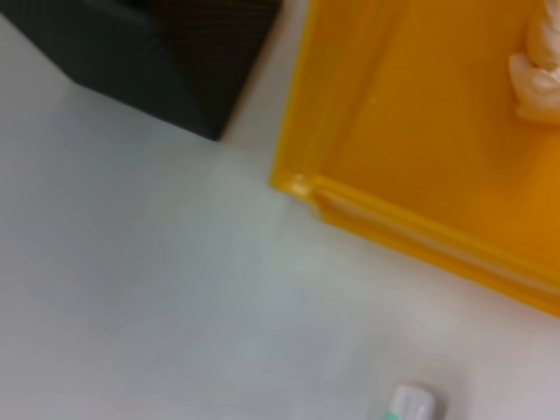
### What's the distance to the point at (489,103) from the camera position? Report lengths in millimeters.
About 221 mm from the camera.

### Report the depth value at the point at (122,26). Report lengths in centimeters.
Around 13.6 cm.

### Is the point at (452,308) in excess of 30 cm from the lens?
no

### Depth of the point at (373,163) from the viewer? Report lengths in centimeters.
21.9 cm, roughly.

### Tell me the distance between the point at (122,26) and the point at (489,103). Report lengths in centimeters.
Roughly 15.2 cm in a straight line.

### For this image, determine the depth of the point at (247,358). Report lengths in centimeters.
The point at (247,358) sits about 21.0 cm away.

